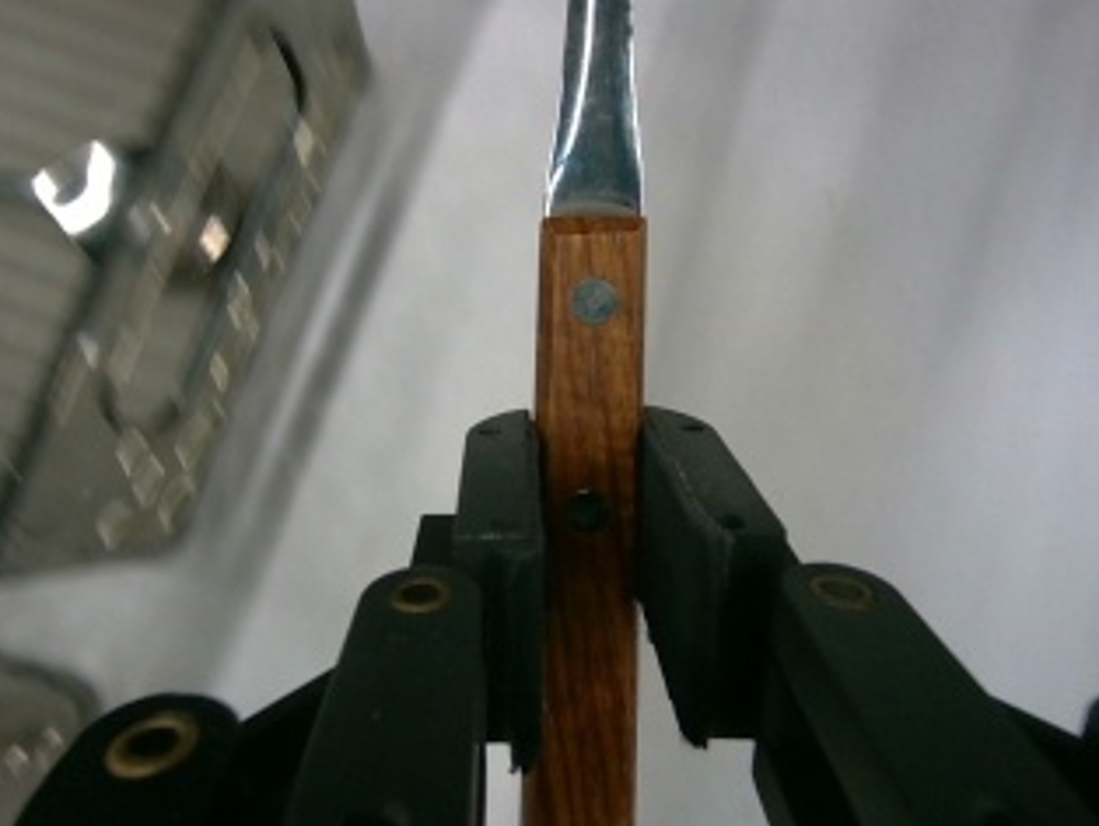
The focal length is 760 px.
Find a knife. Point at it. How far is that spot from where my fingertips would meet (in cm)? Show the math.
Where the fingertips would meet: pixel (585, 470), depth ≈ 11.4 cm
Knife: pixel (589, 295), depth ≈ 8.3 cm
Forward = object depth − fingertip depth = 8.3 − 11.4 = -3.1 cm
Right of the fingertips ≈ -0.2 cm
Down from the fingertips ≈ -2.1 cm
Total distance = √(forward² + right² + down²) = √((-3.1)² + (-0.2)² + (-2.1)²) = 3.7 cm
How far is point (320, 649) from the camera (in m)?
0.189
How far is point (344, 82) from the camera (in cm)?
19.4
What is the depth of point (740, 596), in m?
0.072
